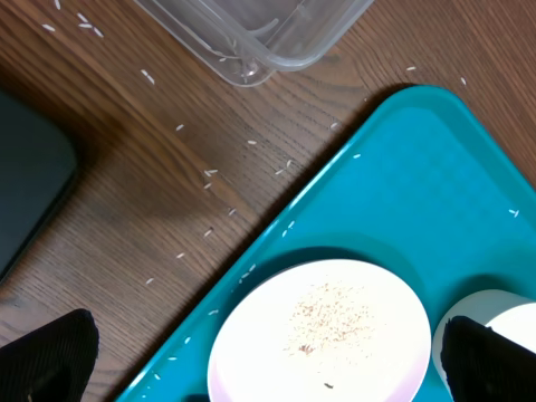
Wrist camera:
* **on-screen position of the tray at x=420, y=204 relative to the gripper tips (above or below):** above
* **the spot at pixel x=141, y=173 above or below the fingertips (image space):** above
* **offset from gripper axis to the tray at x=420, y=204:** right: 122 mm / down: 60 mm
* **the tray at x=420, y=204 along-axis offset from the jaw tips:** 195 mm
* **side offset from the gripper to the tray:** right: 122 mm
